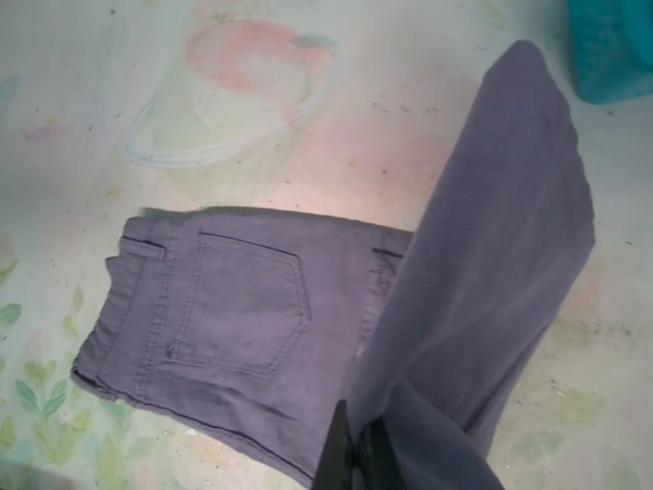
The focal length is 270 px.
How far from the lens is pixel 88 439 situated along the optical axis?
0.36m

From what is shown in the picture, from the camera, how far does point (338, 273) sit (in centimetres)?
28.1

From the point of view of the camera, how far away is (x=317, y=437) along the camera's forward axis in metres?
0.27

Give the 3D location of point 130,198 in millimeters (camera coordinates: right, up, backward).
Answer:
(-236, 52, -358)

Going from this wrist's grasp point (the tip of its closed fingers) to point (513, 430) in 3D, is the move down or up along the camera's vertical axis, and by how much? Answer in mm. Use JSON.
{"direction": "down", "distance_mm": 104}

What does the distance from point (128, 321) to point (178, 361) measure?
71 mm

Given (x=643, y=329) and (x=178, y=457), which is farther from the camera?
(x=178, y=457)

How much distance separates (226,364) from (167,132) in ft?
0.85

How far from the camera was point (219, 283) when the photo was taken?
0.31m

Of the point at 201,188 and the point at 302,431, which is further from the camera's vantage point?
the point at 201,188

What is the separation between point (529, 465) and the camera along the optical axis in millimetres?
227

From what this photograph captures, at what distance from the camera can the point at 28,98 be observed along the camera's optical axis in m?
0.41

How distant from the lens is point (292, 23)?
0.30 metres

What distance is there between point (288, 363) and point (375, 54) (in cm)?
30.7

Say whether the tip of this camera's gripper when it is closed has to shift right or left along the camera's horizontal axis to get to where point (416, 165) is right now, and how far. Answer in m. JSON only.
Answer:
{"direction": "right", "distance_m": 0.081}

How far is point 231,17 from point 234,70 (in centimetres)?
5.7

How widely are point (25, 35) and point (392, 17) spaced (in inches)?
19.29

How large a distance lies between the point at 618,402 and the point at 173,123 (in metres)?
0.52

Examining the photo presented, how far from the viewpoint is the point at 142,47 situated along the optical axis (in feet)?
1.18

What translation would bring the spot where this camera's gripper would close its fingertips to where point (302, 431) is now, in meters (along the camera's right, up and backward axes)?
(-0.032, -0.122, -0.181)

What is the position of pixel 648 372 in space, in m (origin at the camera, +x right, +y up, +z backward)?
(0.271, -0.100, -0.205)

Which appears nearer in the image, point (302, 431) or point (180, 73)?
point (302, 431)

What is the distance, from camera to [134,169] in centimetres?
35.7

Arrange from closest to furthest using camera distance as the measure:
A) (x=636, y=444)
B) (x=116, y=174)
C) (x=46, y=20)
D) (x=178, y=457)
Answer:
1. (x=636, y=444)
2. (x=178, y=457)
3. (x=116, y=174)
4. (x=46, y=20)

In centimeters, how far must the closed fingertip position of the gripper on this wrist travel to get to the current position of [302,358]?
20.2

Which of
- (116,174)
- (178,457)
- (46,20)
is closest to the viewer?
(178,457)

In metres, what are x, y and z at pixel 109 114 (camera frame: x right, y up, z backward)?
(-0.267, 0.151, -0.370)
